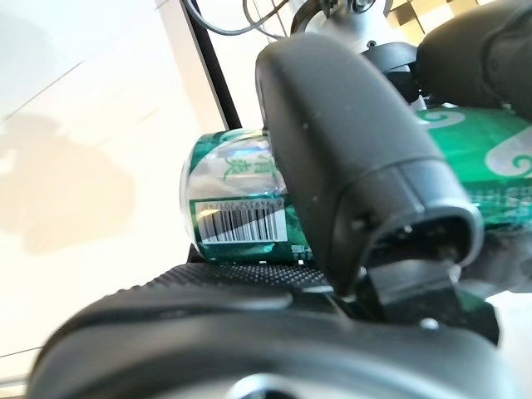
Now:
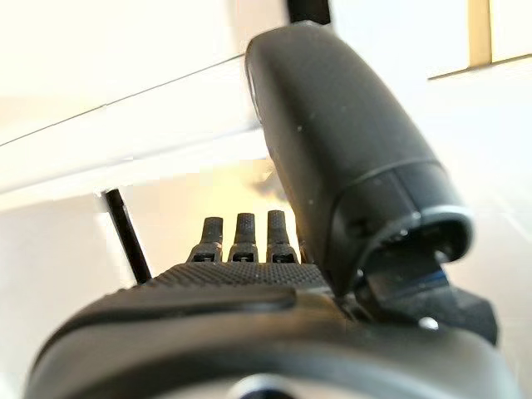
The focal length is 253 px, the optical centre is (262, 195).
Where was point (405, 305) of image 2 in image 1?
on the gripper
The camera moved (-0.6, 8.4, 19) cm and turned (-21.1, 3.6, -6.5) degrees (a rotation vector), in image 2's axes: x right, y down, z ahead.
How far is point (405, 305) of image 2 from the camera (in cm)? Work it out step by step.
In image 1: it moves with the camera, so can't triangulate
Depth ≈ 4.9 cm
